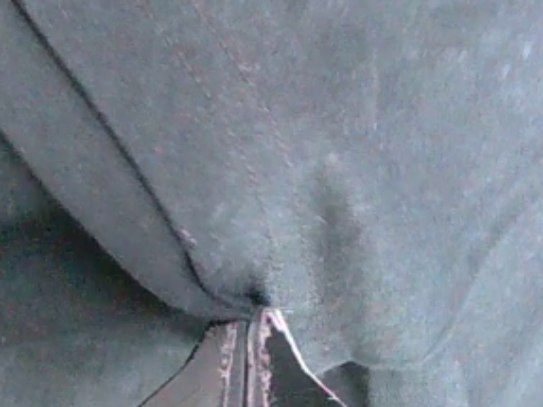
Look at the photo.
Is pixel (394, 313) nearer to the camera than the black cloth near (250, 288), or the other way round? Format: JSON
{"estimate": "black cloth near (250, 288)"}
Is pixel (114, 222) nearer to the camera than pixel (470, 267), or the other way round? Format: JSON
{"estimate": "pixel (114, 222)"}
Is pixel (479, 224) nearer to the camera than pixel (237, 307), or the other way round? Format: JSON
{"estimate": "pixel (237, 307)"}
